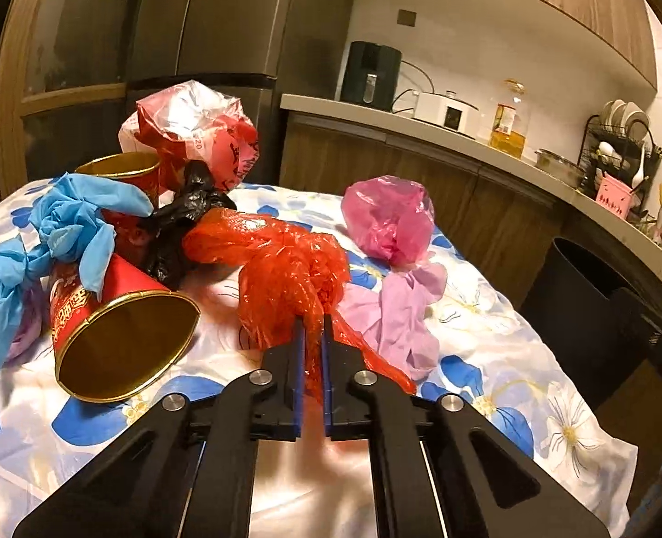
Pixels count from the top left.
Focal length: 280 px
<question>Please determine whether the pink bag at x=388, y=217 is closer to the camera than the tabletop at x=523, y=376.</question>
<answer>no</answer>
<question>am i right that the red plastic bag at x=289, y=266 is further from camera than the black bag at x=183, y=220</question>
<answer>no</answer>
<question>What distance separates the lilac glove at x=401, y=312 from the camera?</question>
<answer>171mm</answer>
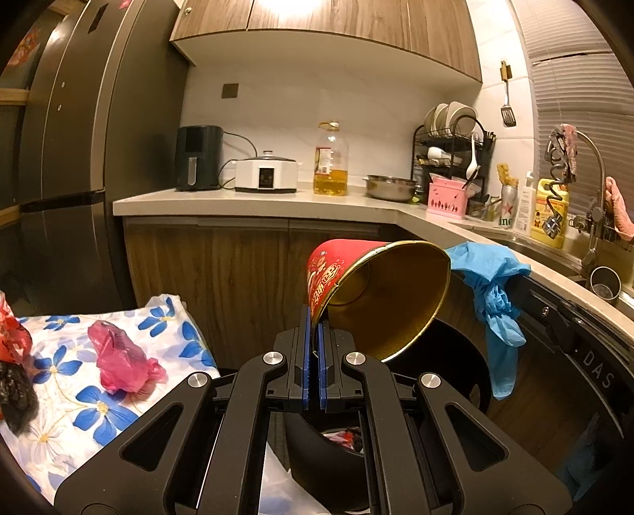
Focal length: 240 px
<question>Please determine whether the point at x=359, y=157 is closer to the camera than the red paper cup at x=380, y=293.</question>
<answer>no</answer>
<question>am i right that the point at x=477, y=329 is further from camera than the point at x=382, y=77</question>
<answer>no</answer>
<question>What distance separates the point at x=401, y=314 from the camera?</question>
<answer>137mm</answer>
